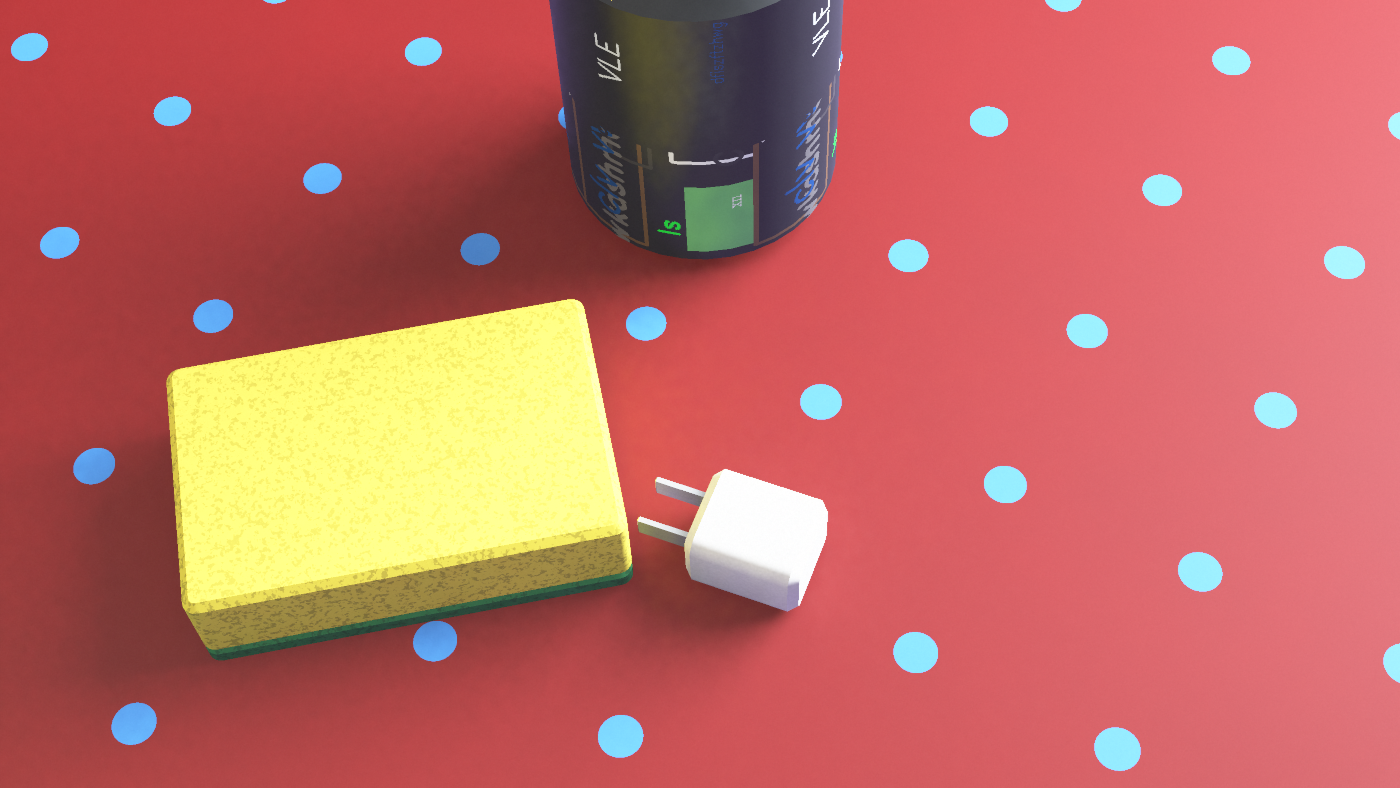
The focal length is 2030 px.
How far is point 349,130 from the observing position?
622mm

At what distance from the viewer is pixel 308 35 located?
64.2cm

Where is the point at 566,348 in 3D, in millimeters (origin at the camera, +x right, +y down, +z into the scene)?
(-36, -12, 540)

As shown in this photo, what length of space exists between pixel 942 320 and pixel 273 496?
19.4 centimetres

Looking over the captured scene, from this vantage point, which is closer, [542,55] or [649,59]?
[649,59]

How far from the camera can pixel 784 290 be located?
0.59 m

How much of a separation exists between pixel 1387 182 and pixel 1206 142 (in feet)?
0.18

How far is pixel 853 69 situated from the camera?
0.63 m

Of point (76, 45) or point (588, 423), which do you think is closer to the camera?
point (588, 423)

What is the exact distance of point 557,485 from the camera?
0.52 m

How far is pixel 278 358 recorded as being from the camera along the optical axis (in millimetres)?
541

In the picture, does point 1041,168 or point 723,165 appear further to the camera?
point 1041,168

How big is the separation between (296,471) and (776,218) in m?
0.15

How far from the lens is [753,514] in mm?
525

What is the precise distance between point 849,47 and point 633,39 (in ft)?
0.46

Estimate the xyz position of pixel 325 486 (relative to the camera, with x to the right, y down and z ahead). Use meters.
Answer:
(-0.096, 0.024, 0.521)

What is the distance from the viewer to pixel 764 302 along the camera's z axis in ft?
1.92
